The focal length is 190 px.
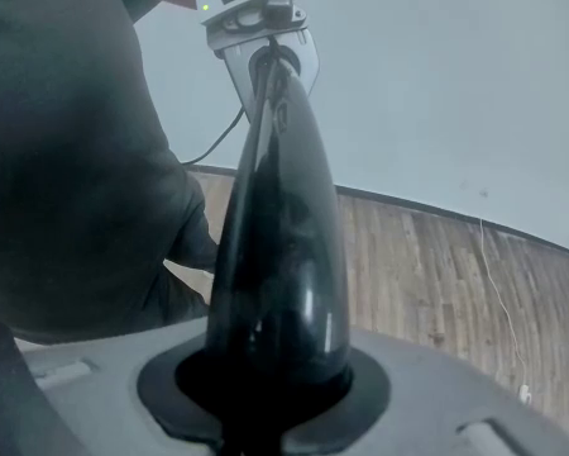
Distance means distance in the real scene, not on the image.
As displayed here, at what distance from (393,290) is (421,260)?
12.49 inches

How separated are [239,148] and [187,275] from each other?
2.769 ft

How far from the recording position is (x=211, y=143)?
1141 mm

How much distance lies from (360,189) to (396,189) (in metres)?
0.251

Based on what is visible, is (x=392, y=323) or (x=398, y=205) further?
(x=398, y=205)

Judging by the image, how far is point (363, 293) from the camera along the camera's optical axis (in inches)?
38.71

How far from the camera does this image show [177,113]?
964 millimetres

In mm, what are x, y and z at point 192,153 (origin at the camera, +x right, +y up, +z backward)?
(-662, 534, -1225)

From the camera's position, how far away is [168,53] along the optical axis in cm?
66.6

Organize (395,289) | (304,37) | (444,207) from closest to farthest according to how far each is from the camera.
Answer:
(304,37) < (395,289) < (444,207)

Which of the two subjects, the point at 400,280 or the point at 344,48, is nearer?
the point at 344,48

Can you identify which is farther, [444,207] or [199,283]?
[444,207]

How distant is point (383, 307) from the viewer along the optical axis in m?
0.943

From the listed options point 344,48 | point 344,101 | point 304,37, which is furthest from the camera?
point 344,101

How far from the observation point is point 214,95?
87.3cm

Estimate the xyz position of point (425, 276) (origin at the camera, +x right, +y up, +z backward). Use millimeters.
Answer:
(872, -310, -1036)

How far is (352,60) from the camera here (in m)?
0.657

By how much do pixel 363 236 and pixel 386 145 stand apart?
0.564 metres

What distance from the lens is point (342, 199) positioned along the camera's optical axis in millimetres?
1319

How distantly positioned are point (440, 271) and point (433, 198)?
0.521 metres

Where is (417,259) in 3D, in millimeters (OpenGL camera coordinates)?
(854, -207, -1097)

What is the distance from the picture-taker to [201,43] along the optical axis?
0.643 m

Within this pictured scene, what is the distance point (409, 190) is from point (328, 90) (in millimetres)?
870
